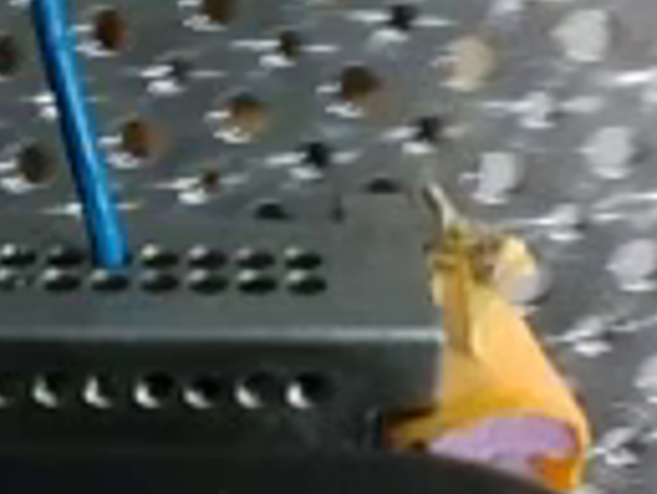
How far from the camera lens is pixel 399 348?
112 millimetres

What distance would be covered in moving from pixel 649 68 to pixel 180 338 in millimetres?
184

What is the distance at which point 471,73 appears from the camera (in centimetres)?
27.9

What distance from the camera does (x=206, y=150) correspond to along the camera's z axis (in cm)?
28.1

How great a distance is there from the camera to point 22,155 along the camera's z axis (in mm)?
284

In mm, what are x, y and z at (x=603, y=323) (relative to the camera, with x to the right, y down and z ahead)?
(49, 14, 286)

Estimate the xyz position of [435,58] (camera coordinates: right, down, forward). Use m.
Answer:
(0.019, -0.034, 0.278)

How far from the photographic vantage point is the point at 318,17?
0.908 feet

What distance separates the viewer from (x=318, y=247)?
120 millimetres

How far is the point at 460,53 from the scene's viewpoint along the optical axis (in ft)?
0.912

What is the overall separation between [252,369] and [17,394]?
1.7cm

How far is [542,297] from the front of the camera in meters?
0.285

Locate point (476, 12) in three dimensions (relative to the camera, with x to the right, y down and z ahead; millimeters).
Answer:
(26, -42, 276)

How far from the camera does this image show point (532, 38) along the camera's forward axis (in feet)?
0.909
